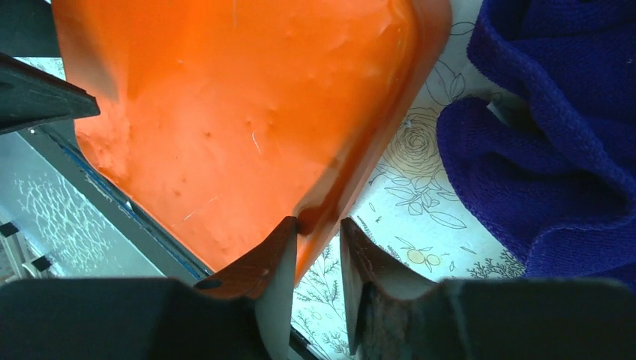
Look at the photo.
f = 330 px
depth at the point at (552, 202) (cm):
12.9
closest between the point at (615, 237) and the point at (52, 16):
point at (615, 237)
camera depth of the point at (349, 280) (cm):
11.1
